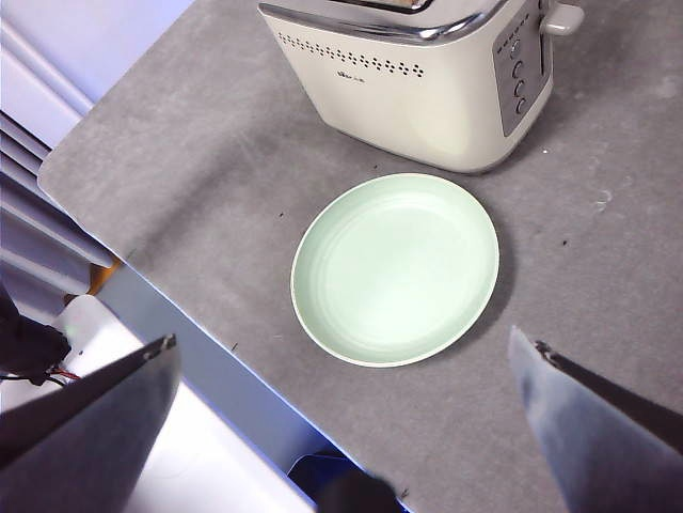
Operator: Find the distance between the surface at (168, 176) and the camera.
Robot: 65.8 centimetres.
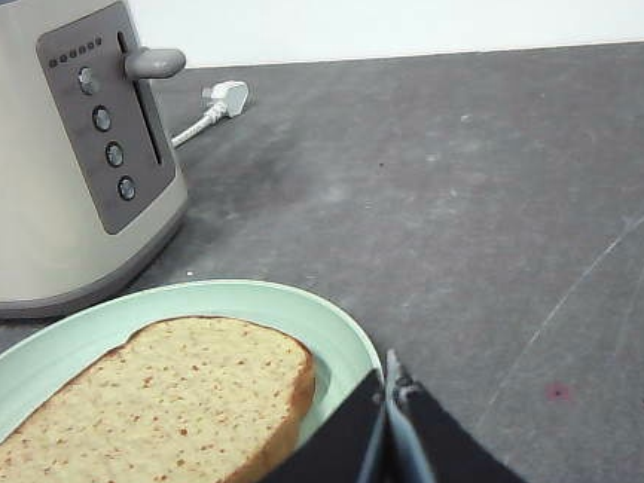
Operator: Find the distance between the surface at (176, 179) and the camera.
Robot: 44.8 centimetres.
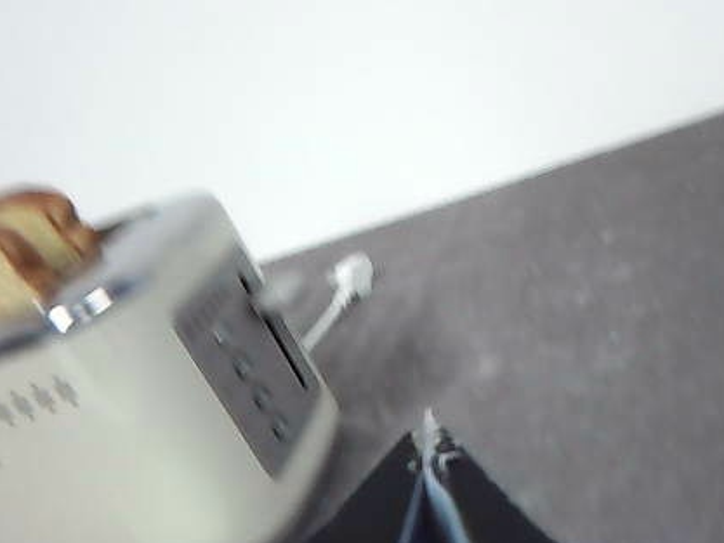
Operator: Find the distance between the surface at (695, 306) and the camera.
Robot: 46.8 centimetres.
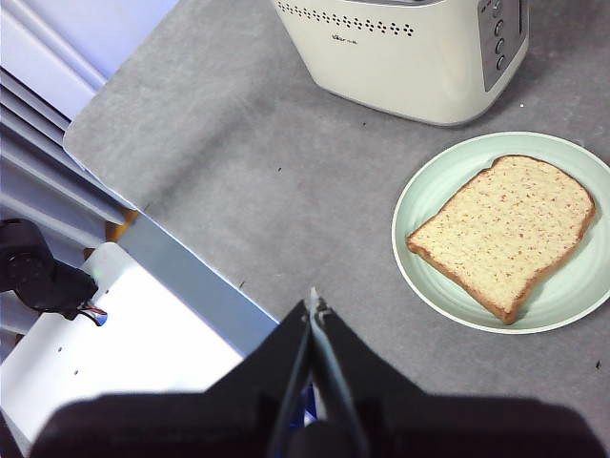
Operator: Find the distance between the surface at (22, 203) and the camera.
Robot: 146.1 centimetres.
